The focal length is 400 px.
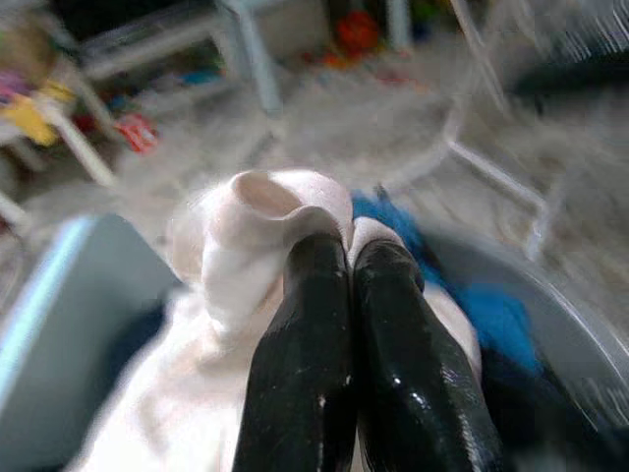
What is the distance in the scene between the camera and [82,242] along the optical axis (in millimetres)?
334

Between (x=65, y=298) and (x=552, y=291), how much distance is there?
1.097ft

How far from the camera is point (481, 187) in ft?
3.68

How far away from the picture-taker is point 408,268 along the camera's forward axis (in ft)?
0.26

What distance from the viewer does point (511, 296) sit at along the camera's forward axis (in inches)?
10.31

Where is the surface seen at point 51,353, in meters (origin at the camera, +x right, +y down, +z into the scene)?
(-0.181, 0.080, 0.271)

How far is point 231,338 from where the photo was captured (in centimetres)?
11.0

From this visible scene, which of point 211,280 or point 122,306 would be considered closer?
point 211,280

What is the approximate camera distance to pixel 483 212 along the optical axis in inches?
41.81

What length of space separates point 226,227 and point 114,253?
31.6 centimetres

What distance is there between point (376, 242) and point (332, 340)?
0.03 metres

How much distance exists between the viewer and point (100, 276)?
338 millimetres

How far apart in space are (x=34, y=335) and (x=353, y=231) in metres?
0.27

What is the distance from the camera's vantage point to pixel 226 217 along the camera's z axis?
9.1 cm

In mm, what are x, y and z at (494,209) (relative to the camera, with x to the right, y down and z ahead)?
(464, -65, 1057)

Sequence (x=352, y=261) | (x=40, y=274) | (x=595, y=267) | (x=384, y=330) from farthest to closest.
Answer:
(x=595, y=267) > (x=40, y=274) > (x=352, y=261) > (x=384, y=330)

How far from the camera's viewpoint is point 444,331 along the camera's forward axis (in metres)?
0.06

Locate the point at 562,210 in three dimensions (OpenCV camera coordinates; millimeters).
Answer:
(609, -59, 1001)

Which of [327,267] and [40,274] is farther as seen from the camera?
[40,274]

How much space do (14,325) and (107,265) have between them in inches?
3.45

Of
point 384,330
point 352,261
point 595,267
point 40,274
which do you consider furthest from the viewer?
point 595,267

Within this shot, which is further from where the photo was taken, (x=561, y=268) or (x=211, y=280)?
(x=561, y=268)

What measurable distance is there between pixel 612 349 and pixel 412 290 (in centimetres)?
20.0
